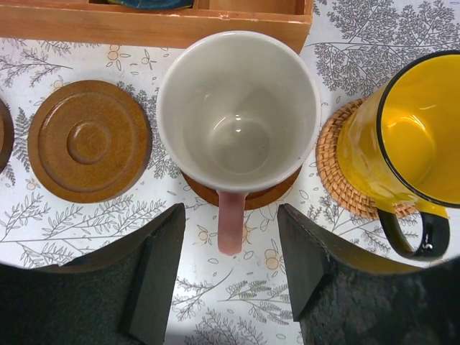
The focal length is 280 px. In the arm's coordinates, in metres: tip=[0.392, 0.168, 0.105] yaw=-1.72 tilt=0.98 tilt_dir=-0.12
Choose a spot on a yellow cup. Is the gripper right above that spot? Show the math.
Yellow cup: pixel (398, 154)
Going straight down, the gripper lands at: (231, 210)
Error right in the image ≈ 0.133 m
Error up in the image ≈ 0.043 m
Image right, in the arm's axes = (cos(yaw), sin(yaw)) = (cos(-1.72), sin(-1.72)) = (-0.149, -0.989)
Image up, in the arm's axes = (-sin(yaw), cos(yaw)) = (0.989, -0.149)
Move = error right × image right + error up × image up = 0.133 × (-0.149, -0.989) + 0.043 × (0.989, -0.149) = (0.023, -0.138) m
Goal = tip + move = (0.392, 0.168) + (0.023, -0.138) = (0.415, 0.030) m
Length of the move = √(0.023² + (-0.138)²) = 0.140 m
Lined up (within 0.02 m)? 0.140 ≥ 0.02, so no
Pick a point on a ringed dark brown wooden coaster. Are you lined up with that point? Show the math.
Ringed dark brown wooden coaster: pixel (90, 139)
Going straight down, the gripper lands at: (231, 210)
Error right in the image ≈ -0.131 m
Error up in the image ≈ 0.061 m
Image right, in the arm's axes = (cos(yaw), sin(yaw)) = (cos(-1.72), sin(-1.72)) = (-0.149, -0.989)
Image up, in the arm's axes = (-sin(yaw), cos(yaw)) = (0.989, -0.149)
Move = error right × image right + error up × image up = -0.131 × (-0.149, -0.989) + 0.061 × (0.989, -0.149) = (0.080, 0.120) m
Goal = tip + move = (0.392, 0.168) + (0.080, 0.120) = (0.472, 0.288) m
Length of the move = √(0.080² + 0.120²) = 0.144 m
Lined up (within 0.02 m)? 0.144 ≥ 0.02, so no
